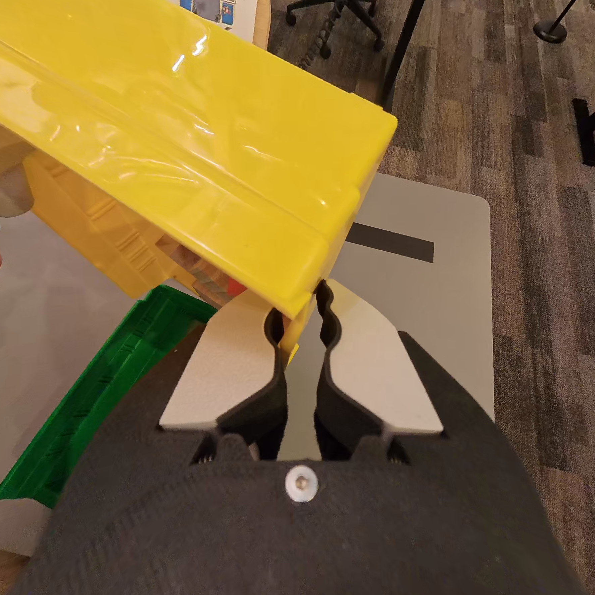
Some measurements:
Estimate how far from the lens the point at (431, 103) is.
~170.1 centimetres
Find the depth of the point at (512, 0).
~216.4 centimetres
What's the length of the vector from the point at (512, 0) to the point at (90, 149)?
~362.7 centimetres
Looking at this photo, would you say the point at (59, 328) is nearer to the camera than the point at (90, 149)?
no
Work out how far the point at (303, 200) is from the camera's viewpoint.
~8.9 centimetres
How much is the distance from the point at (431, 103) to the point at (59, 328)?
~218.1 centimetres
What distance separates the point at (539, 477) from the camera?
~103.7 centimetres
